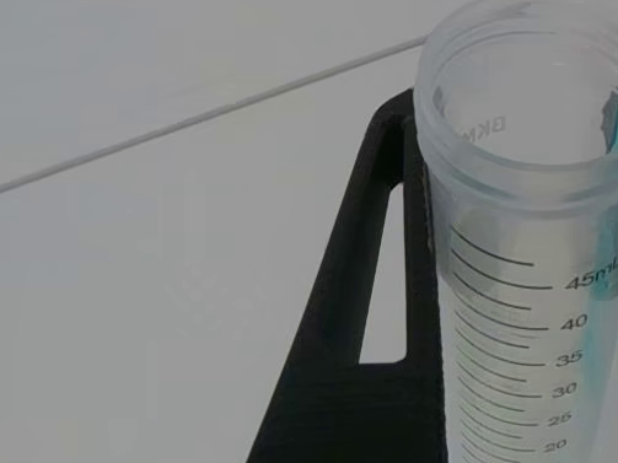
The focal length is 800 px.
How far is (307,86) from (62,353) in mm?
172

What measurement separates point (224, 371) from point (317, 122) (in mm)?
128

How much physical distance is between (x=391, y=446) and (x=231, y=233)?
1.076 ft

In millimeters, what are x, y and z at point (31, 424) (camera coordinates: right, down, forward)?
(-120, 85, 395)

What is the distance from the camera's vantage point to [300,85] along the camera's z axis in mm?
420

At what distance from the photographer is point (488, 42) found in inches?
4.61

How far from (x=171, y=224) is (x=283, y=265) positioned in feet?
0.212

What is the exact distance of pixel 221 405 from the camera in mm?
368

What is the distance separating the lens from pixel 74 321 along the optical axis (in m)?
0.408

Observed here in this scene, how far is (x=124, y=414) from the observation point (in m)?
0.382

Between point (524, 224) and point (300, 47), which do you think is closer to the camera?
point (524, 224)

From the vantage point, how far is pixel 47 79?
1.528 ft

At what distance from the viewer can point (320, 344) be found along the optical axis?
0.085m

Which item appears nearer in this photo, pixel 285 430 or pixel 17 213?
pixel 285 430

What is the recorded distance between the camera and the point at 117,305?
40.4 centimetres

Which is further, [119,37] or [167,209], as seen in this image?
[119,37]

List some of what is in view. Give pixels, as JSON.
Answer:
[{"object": "clear graduated test tube", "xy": [533, 227]}]

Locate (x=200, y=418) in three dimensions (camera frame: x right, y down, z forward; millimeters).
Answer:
(-44, 80, 369)
